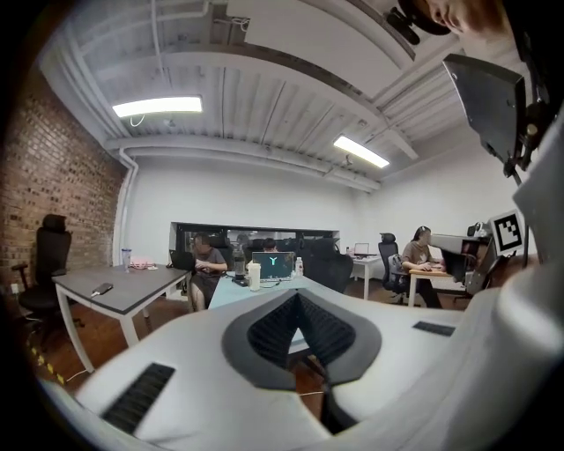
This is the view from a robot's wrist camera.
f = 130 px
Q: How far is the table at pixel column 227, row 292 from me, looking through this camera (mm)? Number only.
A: 752
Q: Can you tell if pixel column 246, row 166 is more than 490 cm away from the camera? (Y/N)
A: N
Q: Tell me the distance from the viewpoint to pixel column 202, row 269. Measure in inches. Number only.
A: 57.5
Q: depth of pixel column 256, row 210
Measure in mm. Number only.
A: 2394
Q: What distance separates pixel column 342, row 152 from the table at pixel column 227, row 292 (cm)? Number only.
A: 291.3
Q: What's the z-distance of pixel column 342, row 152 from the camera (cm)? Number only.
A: 238.6
